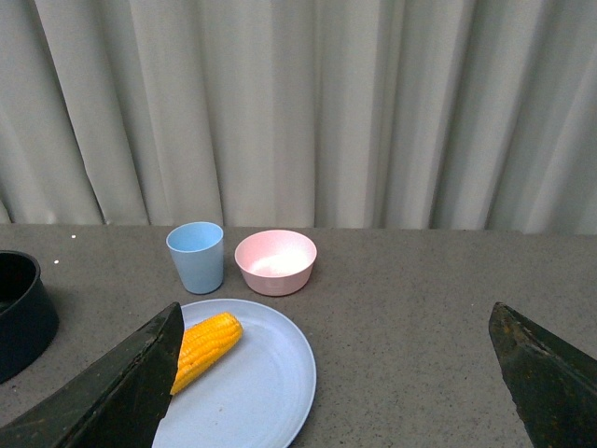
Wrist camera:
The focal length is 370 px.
Query: relative position of the corn wrt fingertips in gripper coords
Options: right by 10.6 centimeters; down by 23.5 centimeters; forward by 21.0 centimeters | right by 10.6 centimeters; up by 23.5 centimeters; forward by 21.0 centimeters | left by 10.6 centimeters; down by 23.5 centimeters; forward by 21.0 centimeters | left by 10.6 centimeters; up by 23.5 centimeters; forward by 21.0 centimeters
Result: left by 10.6 centimeters; down by 23.5 centimeters; forward by 21.0 centimeters
Query: Please say distance from gripper finger tip until the table before pot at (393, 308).
Options: 22.4 centimeters | 11.7 centimeters | 43.0 centimeters | 6.1 centimeters
Result: 43.0 centimeters
